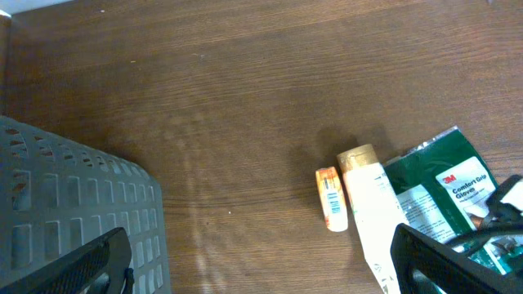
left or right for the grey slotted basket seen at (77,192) left
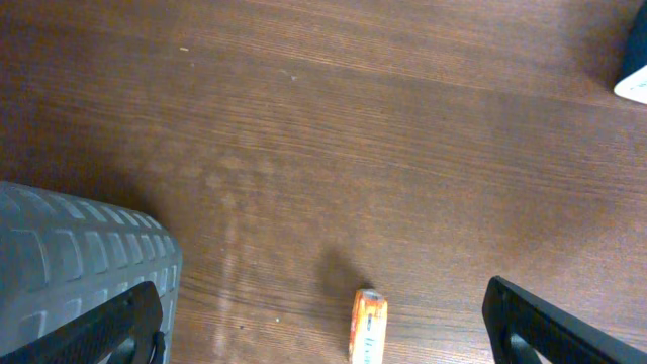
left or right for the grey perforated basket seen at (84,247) left
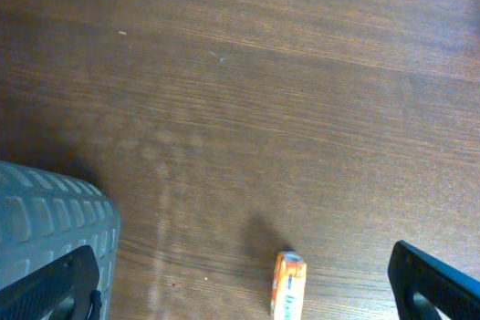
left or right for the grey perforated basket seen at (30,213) left
